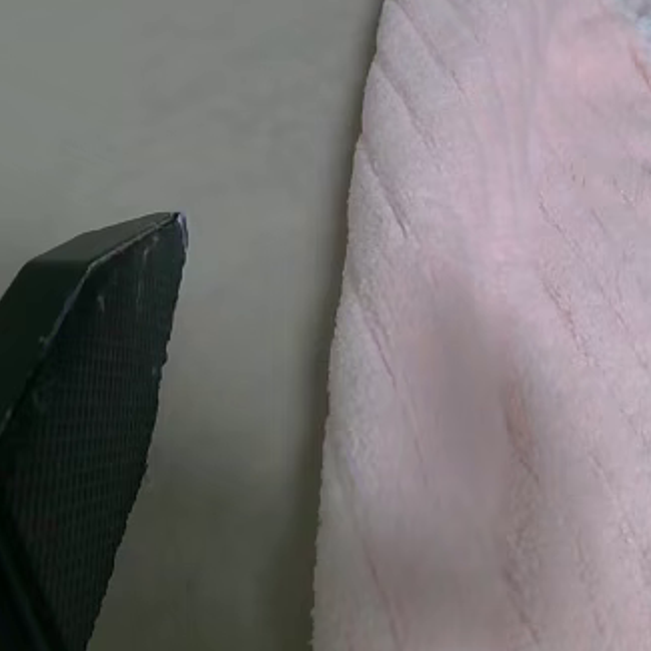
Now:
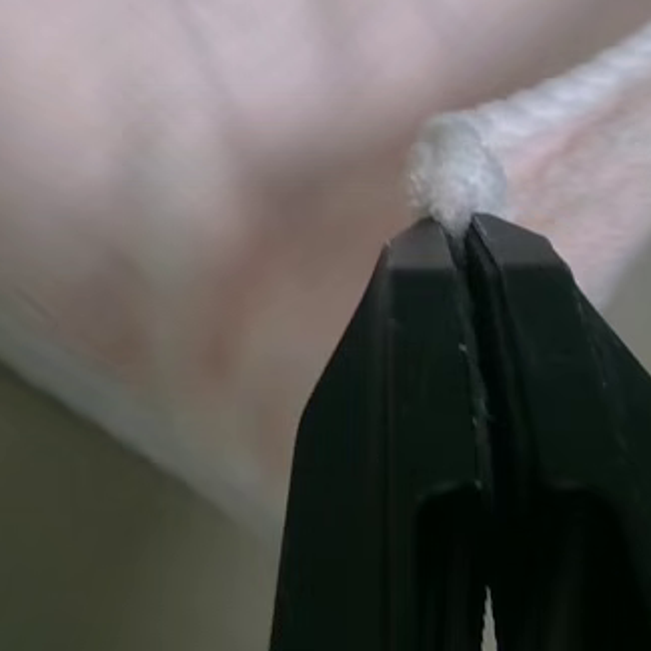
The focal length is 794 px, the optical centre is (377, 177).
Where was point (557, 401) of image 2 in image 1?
on the gripper
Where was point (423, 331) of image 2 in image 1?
on the gripper
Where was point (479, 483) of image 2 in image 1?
on the gripper
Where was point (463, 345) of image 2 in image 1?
on the gripper
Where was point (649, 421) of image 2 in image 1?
on the gripper
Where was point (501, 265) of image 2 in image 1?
on the gripper
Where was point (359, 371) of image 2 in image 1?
on the gripper
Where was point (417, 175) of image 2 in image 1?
moved
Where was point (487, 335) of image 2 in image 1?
on the gripper
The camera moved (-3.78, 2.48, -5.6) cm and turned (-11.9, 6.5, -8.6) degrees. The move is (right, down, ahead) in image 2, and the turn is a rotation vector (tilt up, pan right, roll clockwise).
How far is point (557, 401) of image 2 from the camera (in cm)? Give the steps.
Same point in image 1: it moves with the camera, so can't triangulate
Depth: about 6.3 cm
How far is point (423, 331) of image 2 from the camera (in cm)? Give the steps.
Same point in image 1: it moves with the camera, so can't triangulate
Depth: about 6.9 cm
